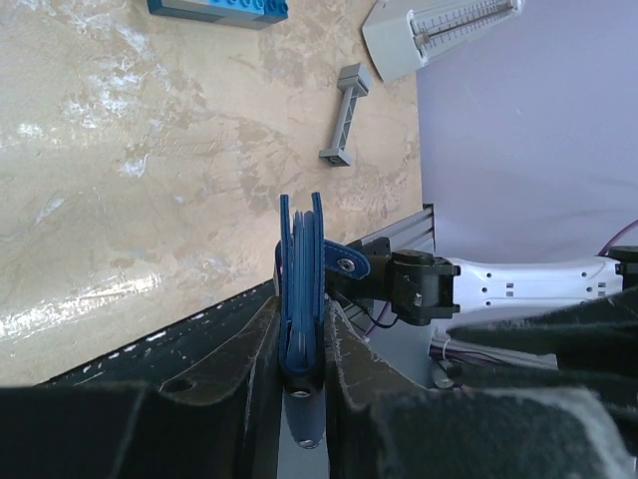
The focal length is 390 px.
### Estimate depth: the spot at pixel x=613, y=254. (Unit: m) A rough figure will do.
It's about 0.46 m away.

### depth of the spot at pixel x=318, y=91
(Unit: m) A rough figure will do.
Depth: 0.49 m.

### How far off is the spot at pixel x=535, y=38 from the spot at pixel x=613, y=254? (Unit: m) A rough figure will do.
0.37 m or so.

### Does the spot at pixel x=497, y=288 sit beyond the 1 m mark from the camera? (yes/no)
no

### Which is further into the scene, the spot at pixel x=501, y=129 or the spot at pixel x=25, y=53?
The spot at pixel x=501, y=129 is further away.

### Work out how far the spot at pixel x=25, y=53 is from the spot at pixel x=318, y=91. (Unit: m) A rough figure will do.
They're about 0.31 m apart.

